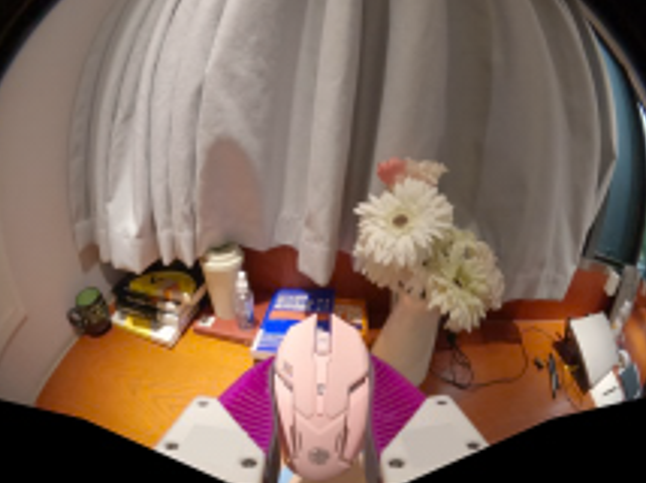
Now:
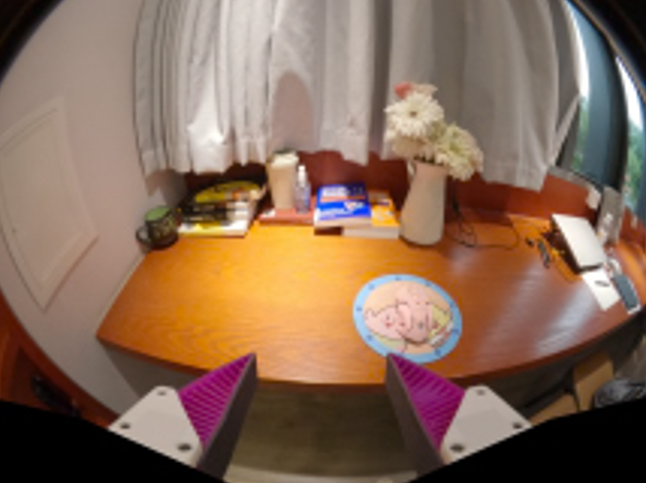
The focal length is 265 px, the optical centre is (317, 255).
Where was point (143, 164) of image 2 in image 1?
[75, 236]
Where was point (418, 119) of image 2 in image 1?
[406, 231]
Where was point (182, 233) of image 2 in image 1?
[115, 323]
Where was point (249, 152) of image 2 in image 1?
[173, 249]
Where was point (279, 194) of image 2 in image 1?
[218, 301]
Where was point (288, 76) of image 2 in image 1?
[222, 144]
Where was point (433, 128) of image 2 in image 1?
[429, 249]
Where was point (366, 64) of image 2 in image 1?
[336, 127]
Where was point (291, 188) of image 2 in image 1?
[230, 297]
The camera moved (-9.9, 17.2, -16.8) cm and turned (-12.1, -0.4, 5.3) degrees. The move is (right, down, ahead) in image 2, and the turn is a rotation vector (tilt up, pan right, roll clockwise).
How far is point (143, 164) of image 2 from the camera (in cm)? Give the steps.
Same point in image 1: (75, 236)
Lens distortion: too large to triangulate
Estimated depth ≈ 57.9 cm
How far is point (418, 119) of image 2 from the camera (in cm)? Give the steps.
Same point in image 1: (406, 231)
Lens distortion: too large to triangulate
Estimated depth ≈ 44.0 cm
